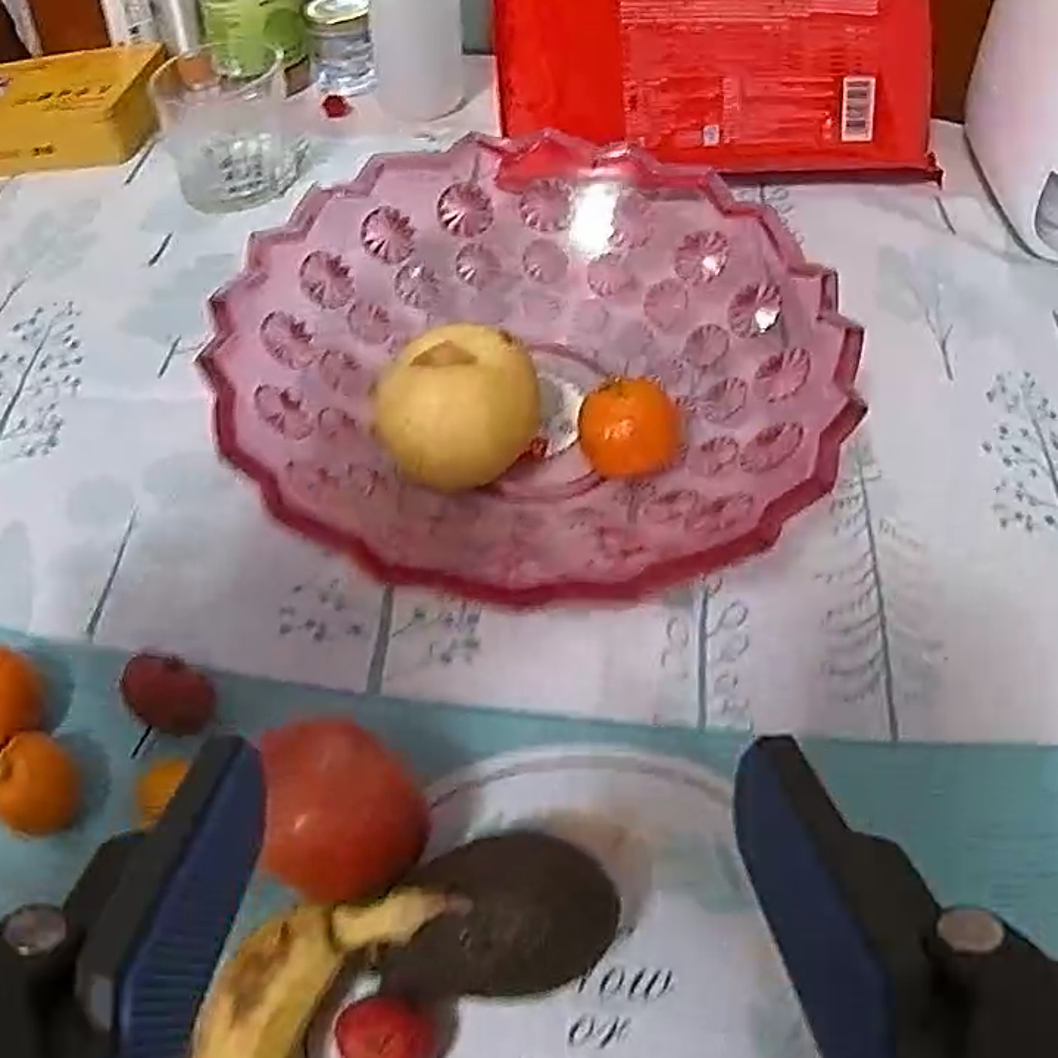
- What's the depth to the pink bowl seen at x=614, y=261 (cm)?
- roughly 44.7 centimeters
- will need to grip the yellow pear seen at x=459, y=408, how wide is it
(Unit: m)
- roughly 0.071 meters
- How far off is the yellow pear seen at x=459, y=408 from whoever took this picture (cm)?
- roughly 35.2 centimeters
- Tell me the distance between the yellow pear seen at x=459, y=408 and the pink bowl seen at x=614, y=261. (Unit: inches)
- roughly 5.9 inches
